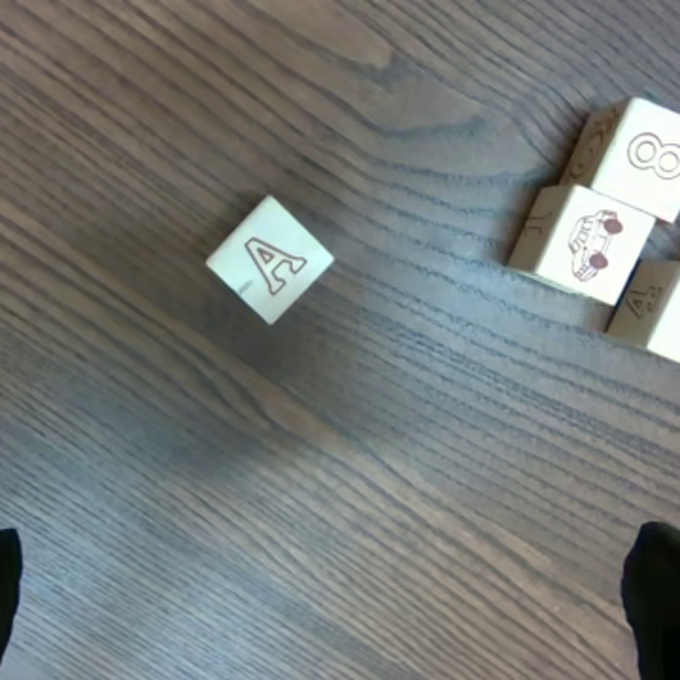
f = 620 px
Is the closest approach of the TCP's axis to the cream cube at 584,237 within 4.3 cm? No.
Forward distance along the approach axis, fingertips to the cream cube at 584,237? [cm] Approx. 11.7 cm.
